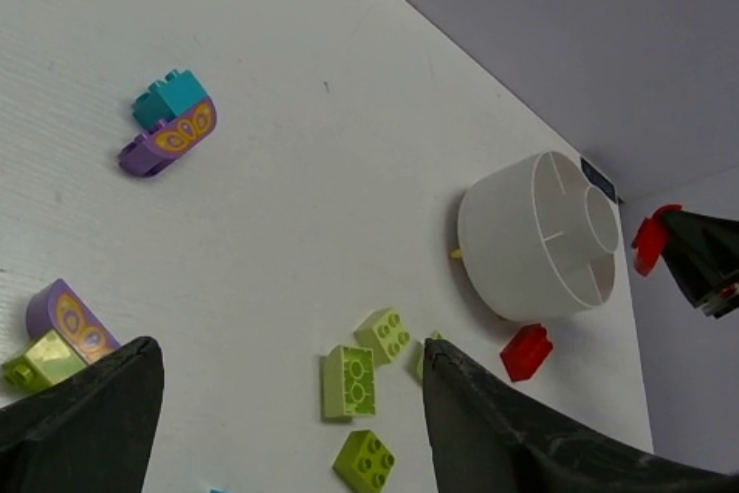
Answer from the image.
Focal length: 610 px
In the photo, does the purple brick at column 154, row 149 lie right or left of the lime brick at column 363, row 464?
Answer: Left.
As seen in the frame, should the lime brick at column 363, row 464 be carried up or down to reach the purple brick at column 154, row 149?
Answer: Up.
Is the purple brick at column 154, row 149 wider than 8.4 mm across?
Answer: Yes.
